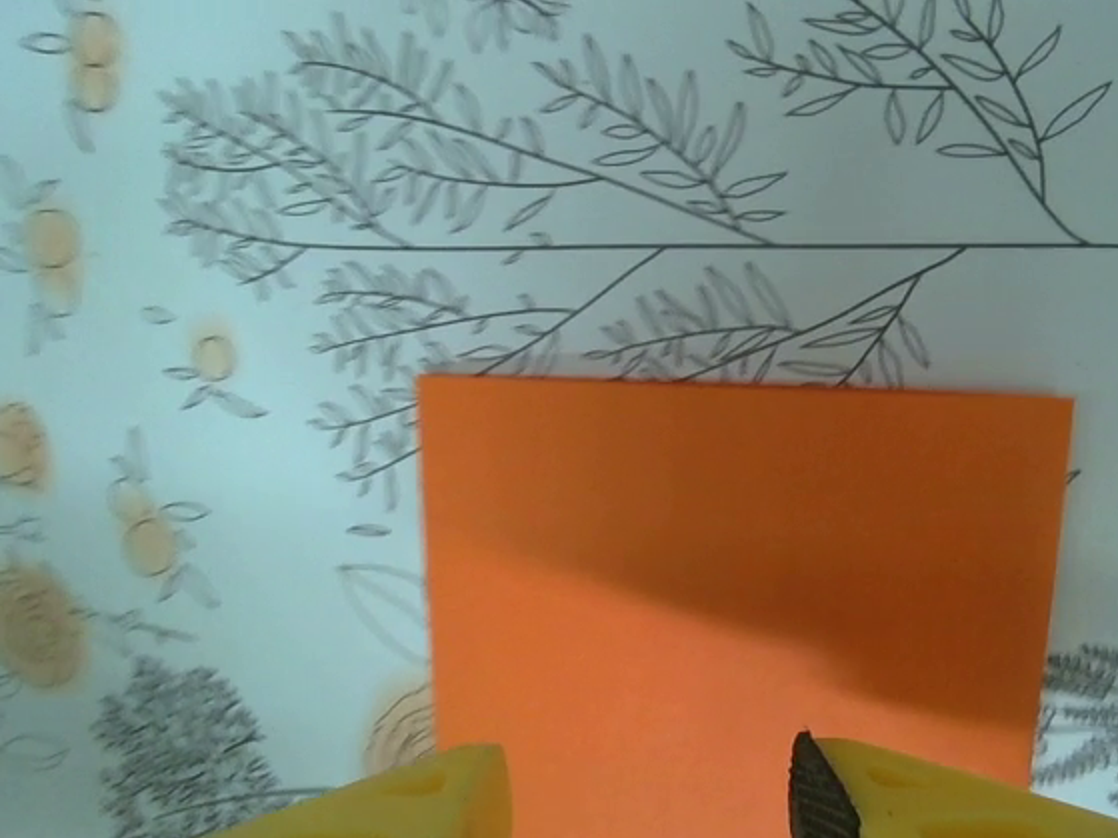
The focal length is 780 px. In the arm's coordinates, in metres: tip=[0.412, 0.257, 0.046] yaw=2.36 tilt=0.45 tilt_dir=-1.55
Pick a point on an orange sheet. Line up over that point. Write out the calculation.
Orange sheet: pixel (683, 577)
Spot straight below the gripper: (713, 684)
Error right in the picture ≈ -0.004 m
Error up in the picture ≈ 0.017 m
Picture right, in the arm's axes = (cos(yaw), sin(yaw)) = (cos(2.36), sin(2.36)) = (-0.710, 0.704)
Picture up, in the arm's axes = (-sin(yaw), cos(yaw)) = (-0.704, -0.710)
Move = error right × picture right + error up × picture up = -0.004 × (-0.710, 0.704) + 0.017 × (-0.704, -0.710) = (-0.009, -0.015) m
Target = tip + move = (0.412, 0.257) + (-0.009, -0.015) = (0.403, 0.242) m
Distance to move = √((-0.009)² + (-0.015)²) = 0.017 m
Already lined up (within 0.02 m)? 0.017 < 0.02, so yes
